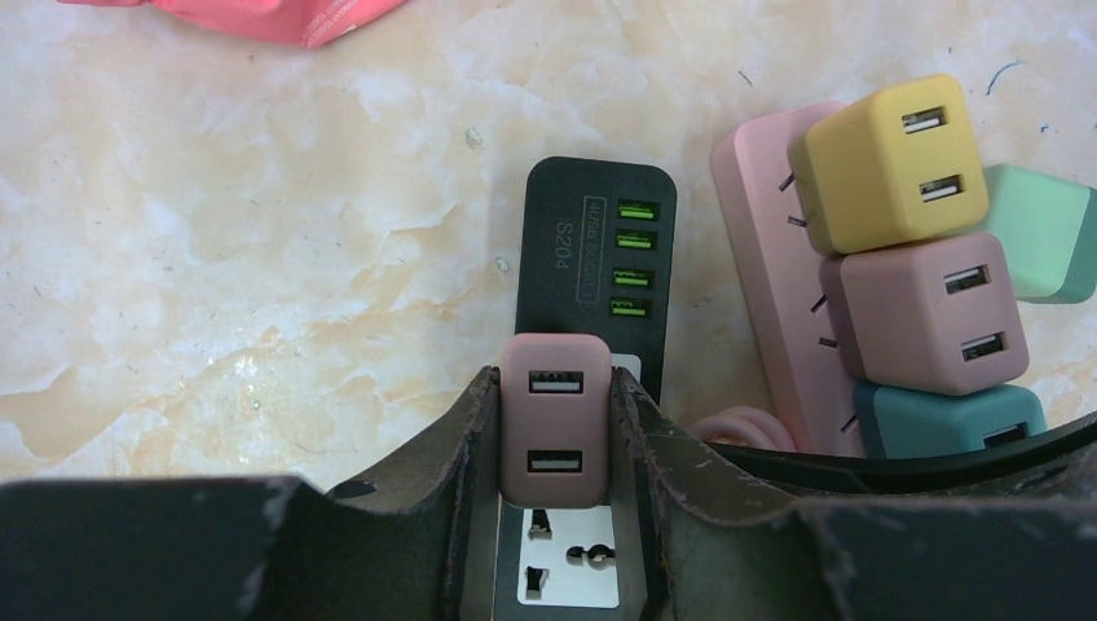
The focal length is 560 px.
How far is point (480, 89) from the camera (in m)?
0.199
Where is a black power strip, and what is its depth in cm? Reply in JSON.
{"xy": [589, 246], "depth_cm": 17.3}
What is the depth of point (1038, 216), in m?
0.186
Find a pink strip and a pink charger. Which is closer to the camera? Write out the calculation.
Pink strip: pixel (757, 220), depth ≈ 18.0 cm
Pink charger: pixel (554, 388), depth ≈ 12.6 cm
Comparison: 12.6 < 18.0
Closer: pink charger
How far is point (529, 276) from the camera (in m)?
0.172
